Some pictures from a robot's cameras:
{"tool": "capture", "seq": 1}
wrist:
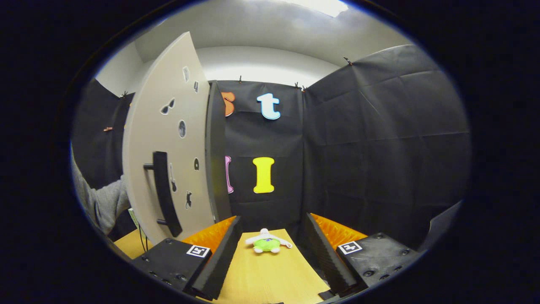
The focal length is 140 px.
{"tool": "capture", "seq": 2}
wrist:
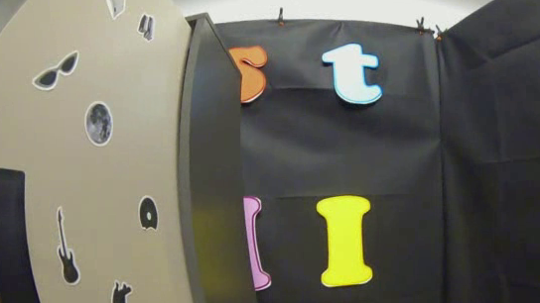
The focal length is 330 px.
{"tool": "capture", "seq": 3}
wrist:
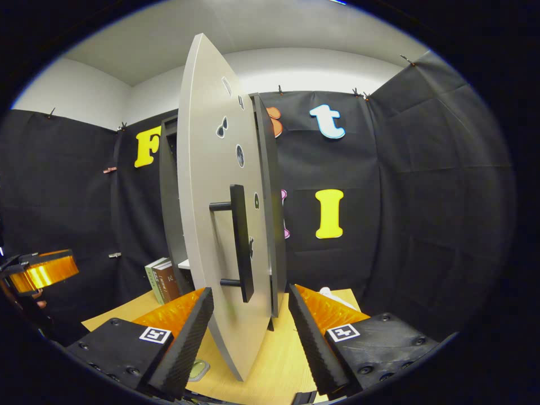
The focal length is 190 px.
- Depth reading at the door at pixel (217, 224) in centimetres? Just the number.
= 17.3
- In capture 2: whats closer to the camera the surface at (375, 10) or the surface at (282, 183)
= surface at (282, 183)
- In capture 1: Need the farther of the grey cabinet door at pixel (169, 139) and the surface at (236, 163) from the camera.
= surface at (236, 163)
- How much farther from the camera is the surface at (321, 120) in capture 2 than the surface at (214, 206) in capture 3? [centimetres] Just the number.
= 66.9
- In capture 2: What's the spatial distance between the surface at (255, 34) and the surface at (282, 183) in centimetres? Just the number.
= 52.7
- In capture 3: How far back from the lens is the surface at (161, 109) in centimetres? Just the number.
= 94.3
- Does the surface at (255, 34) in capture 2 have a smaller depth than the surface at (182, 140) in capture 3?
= No.
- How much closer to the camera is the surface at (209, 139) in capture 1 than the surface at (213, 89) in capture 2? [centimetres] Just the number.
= 12.6
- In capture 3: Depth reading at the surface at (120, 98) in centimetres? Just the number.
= 88.4
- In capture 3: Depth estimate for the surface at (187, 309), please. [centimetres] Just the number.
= 9.3
